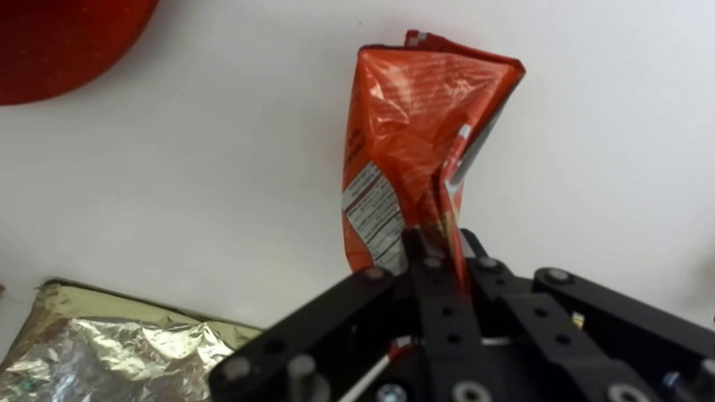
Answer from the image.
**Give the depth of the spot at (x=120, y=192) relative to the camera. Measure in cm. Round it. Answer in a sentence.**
The distance between the lens and the spot at (x=120, y=192) is 27 centimetres.

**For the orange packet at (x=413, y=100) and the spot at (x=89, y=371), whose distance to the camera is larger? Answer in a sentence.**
Checking the orange packet at (x=413, y=100) against the spot at (x=89, y=371), the farther from the camera turns out to be the spot at (x=89, y=371).

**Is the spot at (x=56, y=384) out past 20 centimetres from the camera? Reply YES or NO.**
YES

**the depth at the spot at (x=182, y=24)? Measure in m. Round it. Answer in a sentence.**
The z-distance from the camera to the spot at (x=182, y=24) is 0.19 metres.

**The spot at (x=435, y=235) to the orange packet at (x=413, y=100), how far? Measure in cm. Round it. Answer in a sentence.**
distance from the spot at (x=435, y=235) to the orange packet at (x=413, y=100) is roughly 5 centimetres

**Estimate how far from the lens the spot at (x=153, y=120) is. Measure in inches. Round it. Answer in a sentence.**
From where the picture was taken, the spot at (x=153, y=120) is about 9 inches away.

